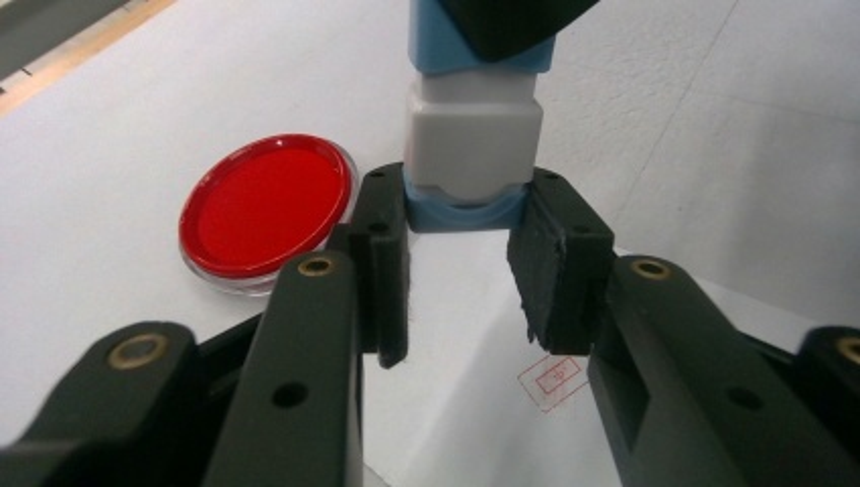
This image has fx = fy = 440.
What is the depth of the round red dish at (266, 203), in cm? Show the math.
Physical size ≈ 7.6 cm
Edges: (184, 255), (345, 156)
Apparent size = √((345 - 184)² + (255 - 156)²) = 189 px
Distance from the camera = focal length × physical size / apparent size = 440 × 7.6 / 189 = 17.7 cm
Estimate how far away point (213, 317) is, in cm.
17.5
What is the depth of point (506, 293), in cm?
15.7
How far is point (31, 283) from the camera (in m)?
0.205
